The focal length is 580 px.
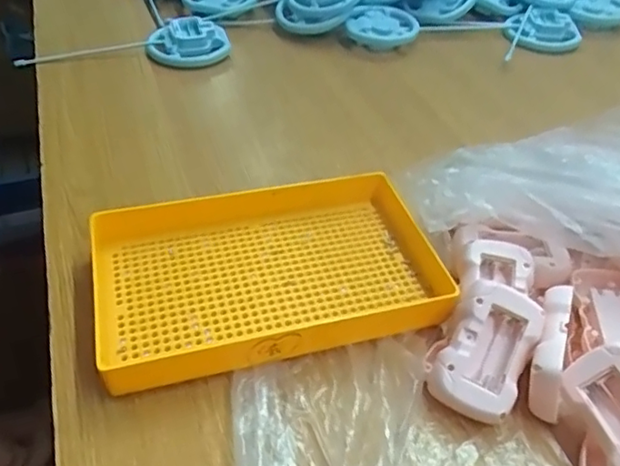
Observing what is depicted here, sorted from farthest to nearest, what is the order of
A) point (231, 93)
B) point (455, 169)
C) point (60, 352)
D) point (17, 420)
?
point (17, 420)
point (231, 93)
point (455, 169)
point (60, 352)

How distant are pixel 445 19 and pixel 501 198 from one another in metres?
0.487

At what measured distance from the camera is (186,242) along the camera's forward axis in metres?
0.470

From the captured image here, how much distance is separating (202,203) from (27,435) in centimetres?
60.2

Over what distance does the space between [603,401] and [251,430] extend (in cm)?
22.0

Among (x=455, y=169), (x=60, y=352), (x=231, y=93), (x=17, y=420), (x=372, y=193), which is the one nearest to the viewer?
(x=60, y=352)

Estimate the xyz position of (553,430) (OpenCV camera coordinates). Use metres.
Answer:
(0.159, 0.129, 0.381)

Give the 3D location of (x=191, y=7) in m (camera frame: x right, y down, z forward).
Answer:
(-0.168, -0.319, 0.826)

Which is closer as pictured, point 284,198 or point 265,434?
point 265,434

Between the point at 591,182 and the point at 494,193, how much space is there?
6.8cm

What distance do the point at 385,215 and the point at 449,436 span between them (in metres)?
0.192

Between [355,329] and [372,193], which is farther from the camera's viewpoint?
[372,193]

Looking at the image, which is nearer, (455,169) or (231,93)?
(455,169)

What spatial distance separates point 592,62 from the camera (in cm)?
87.9

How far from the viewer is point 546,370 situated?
1.171 ft

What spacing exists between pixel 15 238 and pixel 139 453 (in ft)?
2.851

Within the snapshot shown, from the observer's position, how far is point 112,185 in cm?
54.1

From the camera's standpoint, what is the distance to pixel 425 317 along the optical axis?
41.3 centimetres

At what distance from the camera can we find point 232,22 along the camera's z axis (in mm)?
814

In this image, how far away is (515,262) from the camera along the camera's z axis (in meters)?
0.424

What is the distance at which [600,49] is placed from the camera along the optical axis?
2.874 feet

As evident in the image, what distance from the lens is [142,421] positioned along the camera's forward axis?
367 millimetres

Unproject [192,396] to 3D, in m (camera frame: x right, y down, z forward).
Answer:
(-0.077, 0.107, 0.381)
